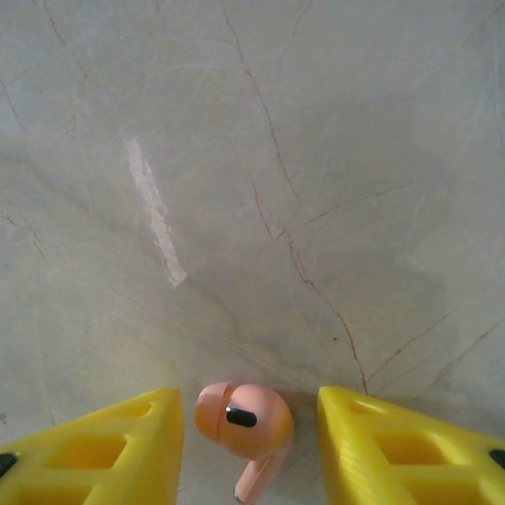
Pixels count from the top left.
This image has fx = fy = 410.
the earbud from gripper fingertips (cm):
0.8
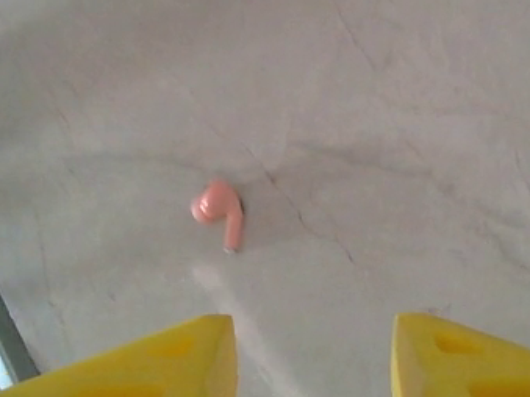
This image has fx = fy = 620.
the salmon-pink earbud from gripper fingertips (cm):
18.3
